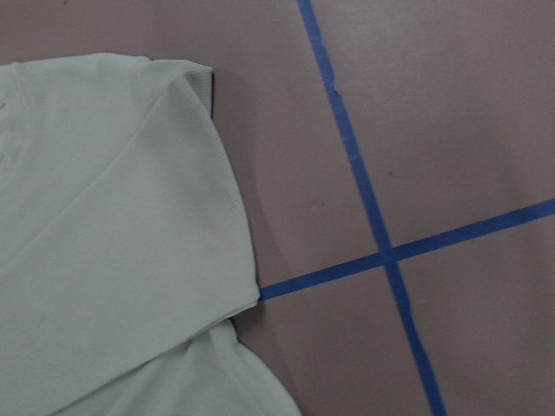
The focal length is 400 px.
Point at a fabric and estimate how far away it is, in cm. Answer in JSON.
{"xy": [126, 249], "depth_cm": 34.7}
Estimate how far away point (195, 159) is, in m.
0.324
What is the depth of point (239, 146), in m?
0.330
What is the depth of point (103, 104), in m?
0.366
